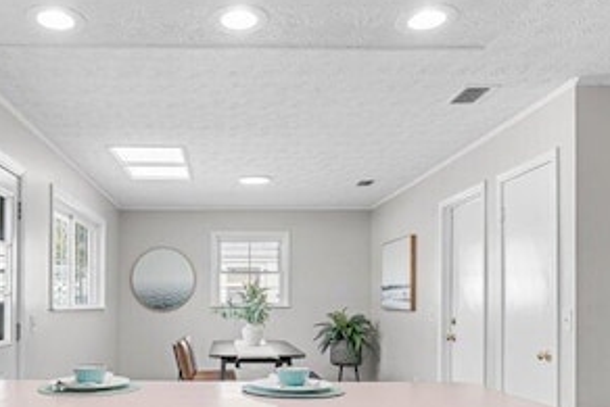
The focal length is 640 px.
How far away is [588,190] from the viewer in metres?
3.97

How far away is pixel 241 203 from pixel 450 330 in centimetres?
295

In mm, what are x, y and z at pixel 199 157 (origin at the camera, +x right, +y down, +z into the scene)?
(-874, -365, 5278)

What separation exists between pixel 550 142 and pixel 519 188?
0.43 meters

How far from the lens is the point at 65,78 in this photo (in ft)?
11.2

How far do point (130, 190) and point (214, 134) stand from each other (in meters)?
2.34

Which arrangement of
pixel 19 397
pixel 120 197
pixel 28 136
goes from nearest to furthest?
pixel 19 397, pixel 28 136, pixel 120 197

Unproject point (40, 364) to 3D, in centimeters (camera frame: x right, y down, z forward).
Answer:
(-175, 106, 396)

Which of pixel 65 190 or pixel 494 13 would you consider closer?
pixel 494 13

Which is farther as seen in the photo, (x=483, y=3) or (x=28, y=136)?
(x=28, y=136)

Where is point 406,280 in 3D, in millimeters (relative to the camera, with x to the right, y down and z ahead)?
(973, 802, 6742)

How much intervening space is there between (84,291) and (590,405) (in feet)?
13.9

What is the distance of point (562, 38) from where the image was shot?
3417mm

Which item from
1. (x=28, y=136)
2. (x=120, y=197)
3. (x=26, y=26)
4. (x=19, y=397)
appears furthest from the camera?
(x=120, y=197)

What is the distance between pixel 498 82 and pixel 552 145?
0.58m

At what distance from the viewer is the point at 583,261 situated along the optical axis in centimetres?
389

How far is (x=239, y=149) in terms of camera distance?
5.06 m

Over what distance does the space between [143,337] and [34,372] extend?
3770 millimetres

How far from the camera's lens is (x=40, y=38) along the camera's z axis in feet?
7.27

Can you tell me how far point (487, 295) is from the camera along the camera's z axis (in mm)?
5010

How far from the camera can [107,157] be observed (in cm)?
513

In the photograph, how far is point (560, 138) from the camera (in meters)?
4.17

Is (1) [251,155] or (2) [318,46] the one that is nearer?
(2) [318,46]
